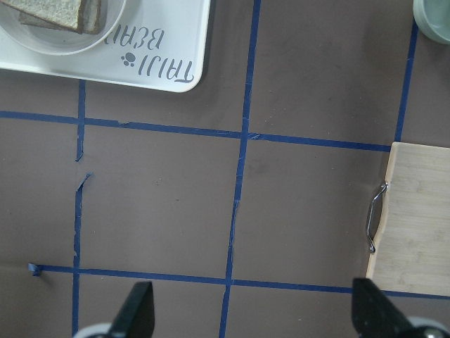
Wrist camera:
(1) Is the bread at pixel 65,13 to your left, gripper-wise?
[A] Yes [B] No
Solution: [A]
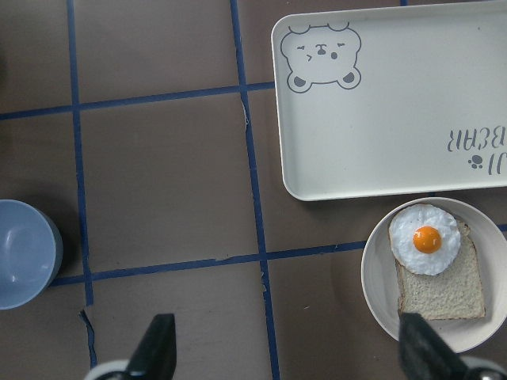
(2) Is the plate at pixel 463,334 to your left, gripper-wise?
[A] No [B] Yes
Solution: [A]
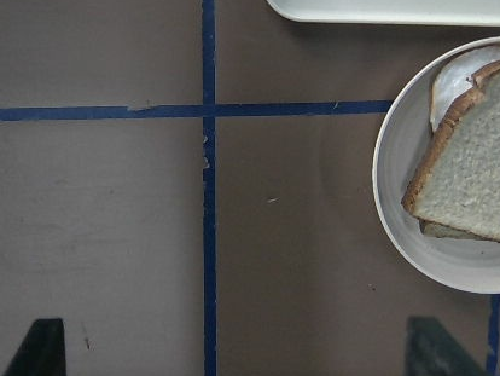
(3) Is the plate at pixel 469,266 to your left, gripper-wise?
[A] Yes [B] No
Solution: [B]
